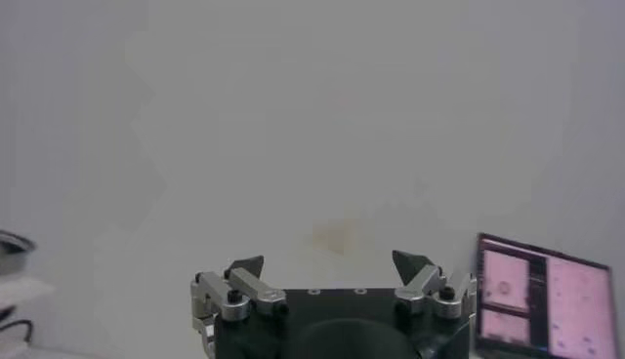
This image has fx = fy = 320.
<question>Which of point (x=546, y=67) and point (x=367, y=218) is at the front, depth-wise?
[1] point (x=546, y=67)
[2] point (x=367, y=218)</question>
<answer>[2] point (x=367, y=218)</answer>
<question>What's the distance to point (x=471, y=121) from the camera position?
[1] 32 in
[2] 7 in
[3] 4 in
[4] 15 in</question>
<answer>[1] 32 in</answer>
<question>Determine whether point (x=375, y=211) is located at a distance greater than 50 in from the camera.
[1] No
[2] Yes</question>
<answer>[1] No</answer>
<question>how about point (x=94, y=255), is it farther than 10 in from the camera
[1] Yes
[2] No</question>
<answer>[1] Yes</answer>
<question>What depth would a depth sensor at the camera report for point (x=84, y=157)?
[1] 50 in
[2] 26 in</question>
<answer>[2] 26 in</answer>
<question>Need depth of point (x=113, y=171) from the camera.
[1] 51 in
[2] 26 in
[3] 13 in
[4] 7 in</question>
<answer>[2] 26 in</answer>
<question>Point (x=367, y=218) from point (x=375, y=211), distance? No need to be exact.</question>
<answer>1 in</answer>
